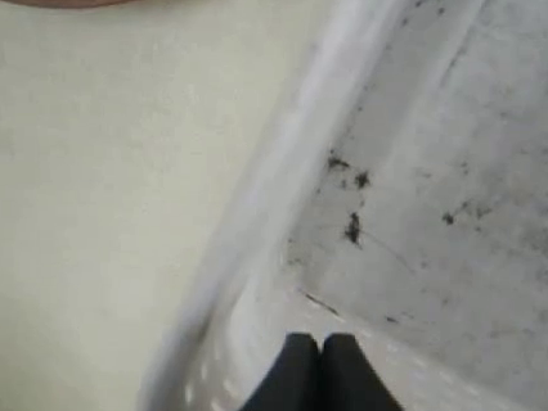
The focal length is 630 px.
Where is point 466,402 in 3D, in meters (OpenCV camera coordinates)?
(0.058, 0.059, 0.187)

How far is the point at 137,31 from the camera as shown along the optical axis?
0.180 meters

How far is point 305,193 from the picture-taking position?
183 mm

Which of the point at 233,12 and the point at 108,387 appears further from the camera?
the point at 108,387

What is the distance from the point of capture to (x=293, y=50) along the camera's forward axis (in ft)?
0.570

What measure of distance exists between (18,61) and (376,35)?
4.01 inches

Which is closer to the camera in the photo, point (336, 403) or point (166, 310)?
point (336, 403)

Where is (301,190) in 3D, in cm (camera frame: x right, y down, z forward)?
(0.8, -0.4, 18.3)

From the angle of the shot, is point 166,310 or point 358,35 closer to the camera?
point 358,35

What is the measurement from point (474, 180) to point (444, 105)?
0.022m

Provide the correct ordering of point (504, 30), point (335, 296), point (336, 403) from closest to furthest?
point (336, 403), point (504, 30), point (335, 296)

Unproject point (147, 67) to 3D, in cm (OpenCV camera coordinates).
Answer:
(-3.6, -3.9, 18.2)

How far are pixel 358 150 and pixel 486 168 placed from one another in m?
0.036

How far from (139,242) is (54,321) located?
0.041m

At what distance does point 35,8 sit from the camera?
0.183m

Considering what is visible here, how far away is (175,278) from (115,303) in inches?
0.87

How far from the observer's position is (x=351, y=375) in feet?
0.315

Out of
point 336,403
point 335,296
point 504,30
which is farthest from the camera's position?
point 335,296

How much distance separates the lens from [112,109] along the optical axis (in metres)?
0.186

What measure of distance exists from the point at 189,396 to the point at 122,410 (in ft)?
0.079

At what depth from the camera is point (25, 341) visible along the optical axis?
0.688 ft

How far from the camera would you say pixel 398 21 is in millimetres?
168

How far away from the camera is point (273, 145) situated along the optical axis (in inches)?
7.12
